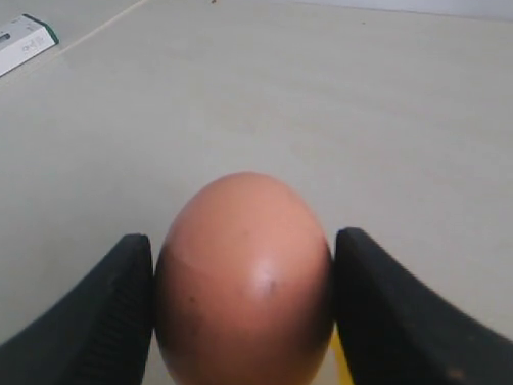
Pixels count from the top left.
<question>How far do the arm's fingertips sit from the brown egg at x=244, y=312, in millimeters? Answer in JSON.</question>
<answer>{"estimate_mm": 25}</answer>
